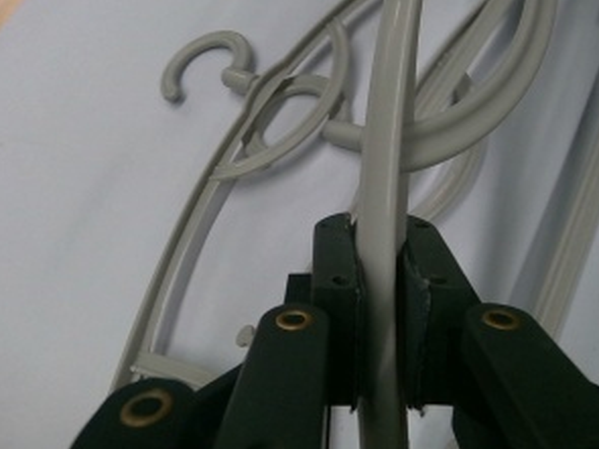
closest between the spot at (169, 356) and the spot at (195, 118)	The spot at (169, 356)
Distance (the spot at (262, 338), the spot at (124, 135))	26.1 centimeters
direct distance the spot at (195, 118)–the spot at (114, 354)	14.5 centimeters
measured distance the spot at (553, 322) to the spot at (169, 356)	17.6 centimeters
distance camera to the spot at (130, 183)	27.7 centimeters
